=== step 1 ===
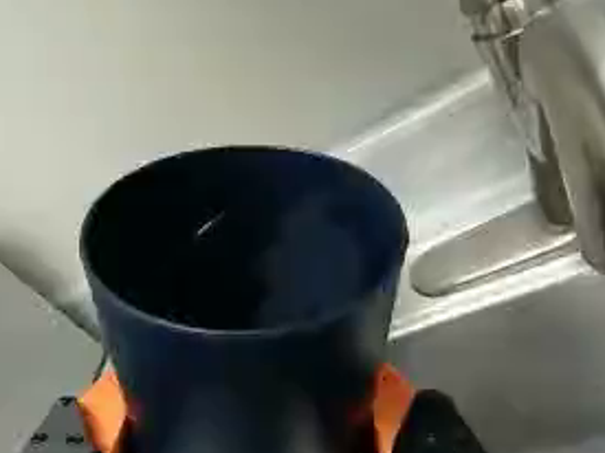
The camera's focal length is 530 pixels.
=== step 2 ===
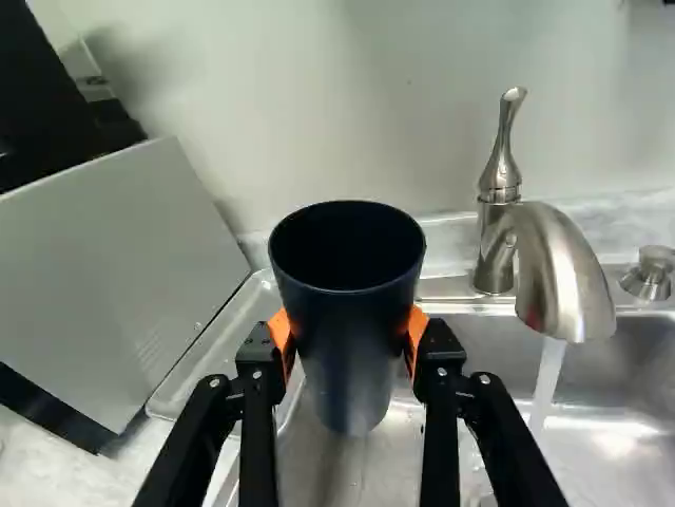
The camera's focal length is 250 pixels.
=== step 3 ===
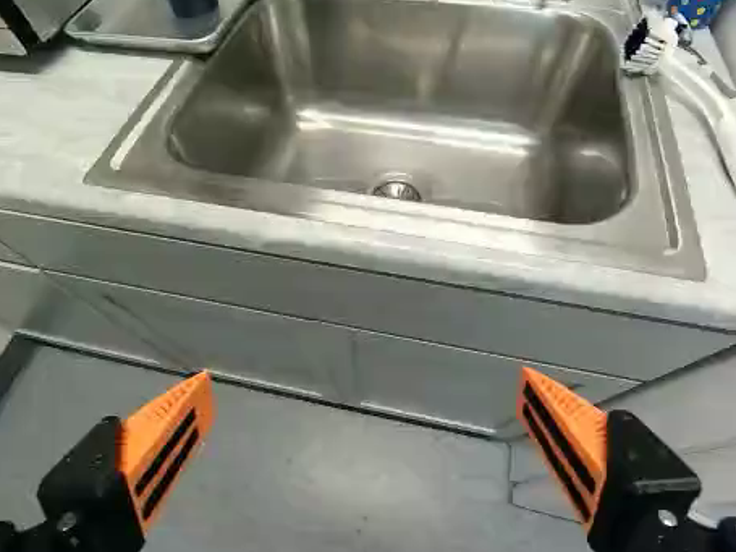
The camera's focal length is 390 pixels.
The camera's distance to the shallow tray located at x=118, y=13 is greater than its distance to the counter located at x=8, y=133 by 13.3 cm.
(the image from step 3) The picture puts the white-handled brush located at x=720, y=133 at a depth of 41.8 cm.
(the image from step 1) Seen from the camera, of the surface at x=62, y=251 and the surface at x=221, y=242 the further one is the surface at x=62, y=251.
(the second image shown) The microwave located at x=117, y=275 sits 33.2 cm from the camera.
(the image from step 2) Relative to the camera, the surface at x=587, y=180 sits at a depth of 37.8 cm.
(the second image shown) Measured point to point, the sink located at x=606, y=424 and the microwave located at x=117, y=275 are 75.6 cm apart.
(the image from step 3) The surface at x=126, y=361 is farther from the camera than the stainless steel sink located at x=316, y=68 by 47.1 cm.
